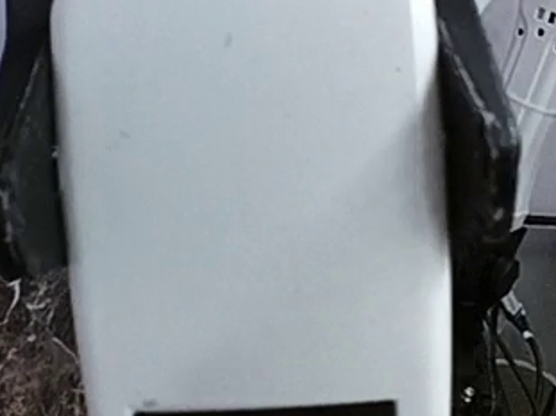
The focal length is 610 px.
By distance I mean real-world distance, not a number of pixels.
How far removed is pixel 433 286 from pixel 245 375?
28 millimetres

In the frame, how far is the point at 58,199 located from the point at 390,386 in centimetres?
5.2

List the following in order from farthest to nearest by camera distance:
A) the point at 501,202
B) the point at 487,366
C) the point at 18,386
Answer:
the point at 487,366 → the point at 18,386 → the point at 501,202

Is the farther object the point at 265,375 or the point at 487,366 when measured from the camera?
the point at 487,366

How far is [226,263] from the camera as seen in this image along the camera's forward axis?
80mm

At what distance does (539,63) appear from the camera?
1.381ft

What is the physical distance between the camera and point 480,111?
74 mm

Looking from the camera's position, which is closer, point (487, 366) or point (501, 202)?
point (501, 202)

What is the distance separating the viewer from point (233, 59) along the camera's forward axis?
0.253 ft

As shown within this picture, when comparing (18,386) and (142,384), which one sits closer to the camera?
(142,384)

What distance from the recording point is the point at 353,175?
0.078 metres

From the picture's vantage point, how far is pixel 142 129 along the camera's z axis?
7.8 cm

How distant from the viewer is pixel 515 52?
0.430 meters

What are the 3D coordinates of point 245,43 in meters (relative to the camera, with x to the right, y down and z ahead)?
(-0.004, -0.021, 0.077)

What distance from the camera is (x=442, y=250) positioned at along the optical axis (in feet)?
0.265

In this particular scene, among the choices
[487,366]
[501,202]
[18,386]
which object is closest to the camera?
[501,202]

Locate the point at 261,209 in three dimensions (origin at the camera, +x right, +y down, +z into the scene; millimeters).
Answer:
(-2, 0, 79)

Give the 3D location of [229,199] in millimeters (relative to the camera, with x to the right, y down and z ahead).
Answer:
(-6, -1, 79)

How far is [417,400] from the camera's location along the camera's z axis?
0.082m

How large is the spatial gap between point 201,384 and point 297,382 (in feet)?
0.043
